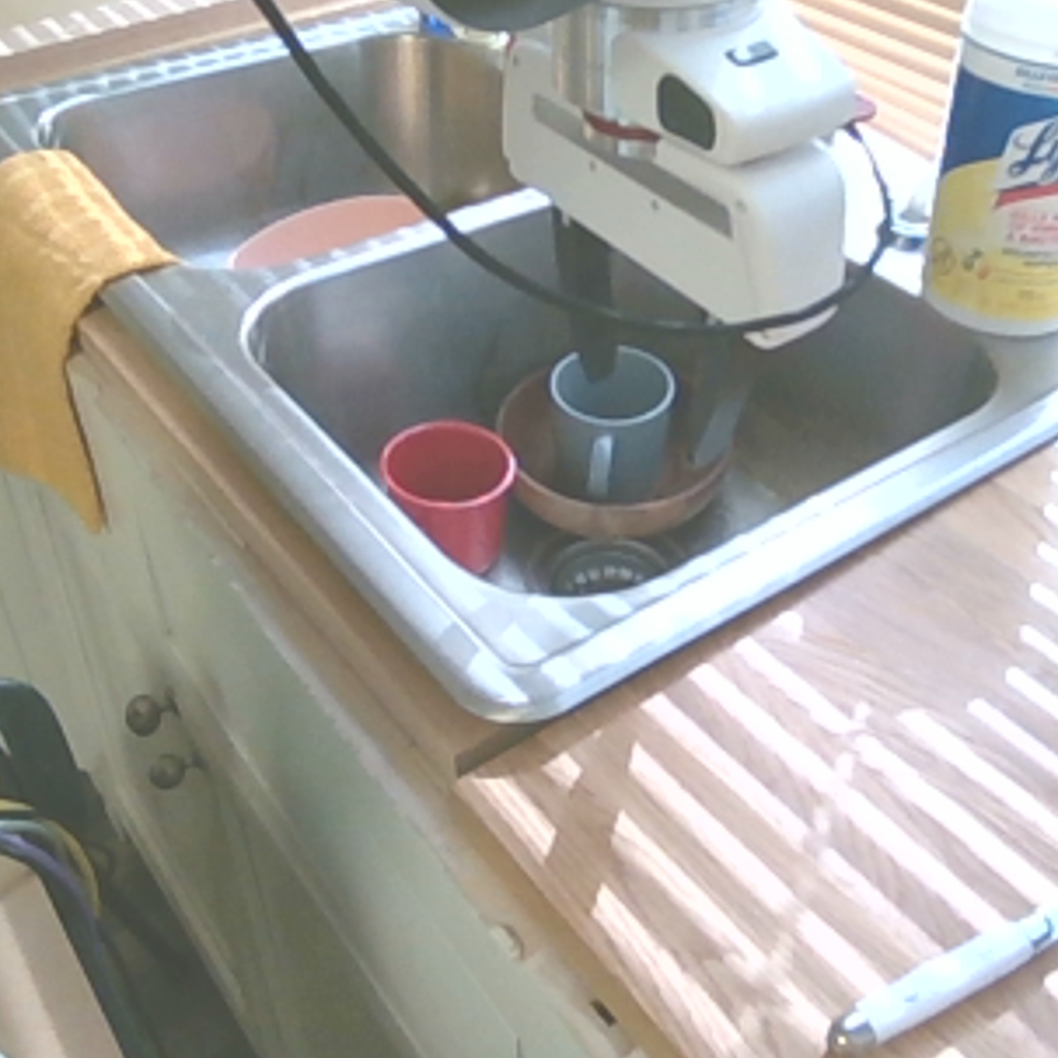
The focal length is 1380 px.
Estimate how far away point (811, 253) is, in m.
0.526
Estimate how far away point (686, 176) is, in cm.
55.4
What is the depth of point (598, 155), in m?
0.598
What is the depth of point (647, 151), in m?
0.570
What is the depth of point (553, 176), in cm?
63.6
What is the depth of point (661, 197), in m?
0.569
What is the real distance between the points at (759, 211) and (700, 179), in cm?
4.6
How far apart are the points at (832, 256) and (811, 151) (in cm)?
4.1
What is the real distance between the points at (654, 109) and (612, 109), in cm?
2.2
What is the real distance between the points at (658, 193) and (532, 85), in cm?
9.5
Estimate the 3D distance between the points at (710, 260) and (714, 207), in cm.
2.2
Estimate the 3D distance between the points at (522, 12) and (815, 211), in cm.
14.0
